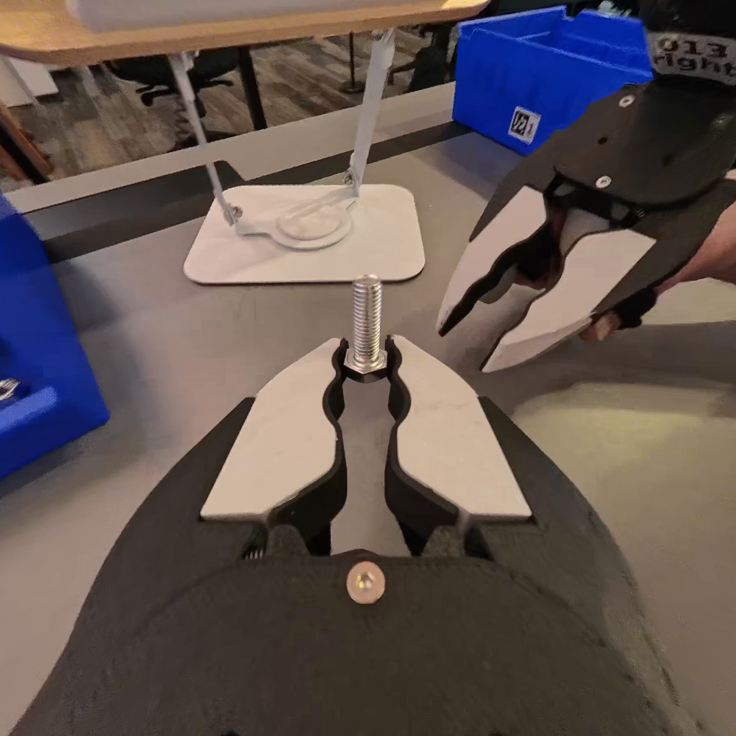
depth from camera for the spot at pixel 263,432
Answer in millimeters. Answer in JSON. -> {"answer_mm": 81}
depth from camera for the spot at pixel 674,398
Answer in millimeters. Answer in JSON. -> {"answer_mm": 214}
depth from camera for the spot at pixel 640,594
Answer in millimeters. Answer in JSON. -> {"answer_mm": 154}
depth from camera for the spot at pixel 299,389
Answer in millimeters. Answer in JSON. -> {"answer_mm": 96}
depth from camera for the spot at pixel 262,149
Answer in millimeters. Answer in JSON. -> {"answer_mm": 434}
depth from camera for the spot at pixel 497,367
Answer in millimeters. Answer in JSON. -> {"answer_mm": 170}
